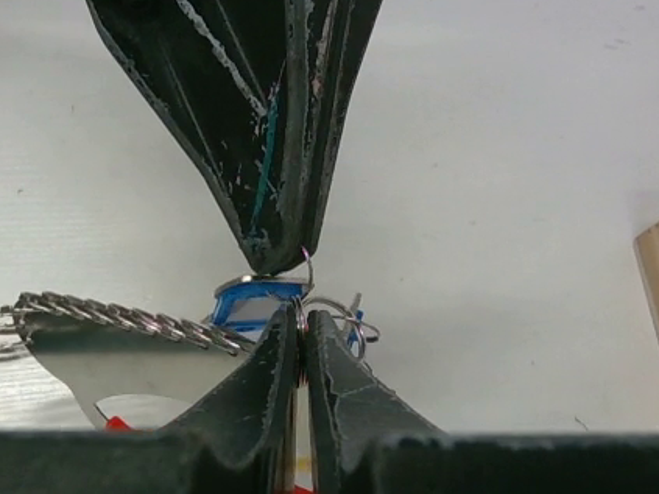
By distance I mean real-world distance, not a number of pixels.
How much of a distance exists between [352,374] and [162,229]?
0.752ft

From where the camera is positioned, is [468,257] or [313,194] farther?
[468,257]

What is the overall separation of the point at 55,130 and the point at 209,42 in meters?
0.222

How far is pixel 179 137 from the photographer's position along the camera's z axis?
0.145 meters

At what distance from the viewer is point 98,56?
1.149ft

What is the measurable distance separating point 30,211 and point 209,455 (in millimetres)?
300

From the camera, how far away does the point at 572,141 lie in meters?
0.408

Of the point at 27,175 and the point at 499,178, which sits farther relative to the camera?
the point at 499,178

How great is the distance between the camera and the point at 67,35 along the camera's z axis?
352 mm

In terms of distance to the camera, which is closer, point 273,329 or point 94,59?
point 273,329

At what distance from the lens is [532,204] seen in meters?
0.375

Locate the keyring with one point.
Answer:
(108, 321)

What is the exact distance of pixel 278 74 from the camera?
131 mm

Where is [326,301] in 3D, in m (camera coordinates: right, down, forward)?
(-0.002, 0.027, 0.297)

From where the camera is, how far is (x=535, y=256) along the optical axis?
358 mm

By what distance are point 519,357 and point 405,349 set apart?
0.210 ft

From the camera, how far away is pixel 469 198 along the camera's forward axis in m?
0.366

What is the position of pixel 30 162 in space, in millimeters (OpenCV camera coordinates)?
(-155, -44, 310)
